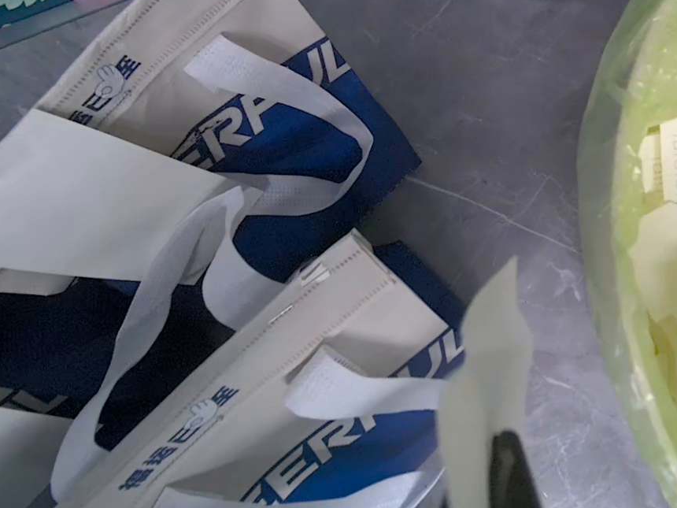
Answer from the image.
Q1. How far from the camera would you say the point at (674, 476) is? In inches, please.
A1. 5.1 in

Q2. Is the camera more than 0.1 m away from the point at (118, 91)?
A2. yes

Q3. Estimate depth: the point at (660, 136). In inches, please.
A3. 9.5 in

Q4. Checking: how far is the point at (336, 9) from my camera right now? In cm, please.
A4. 50.7 cm

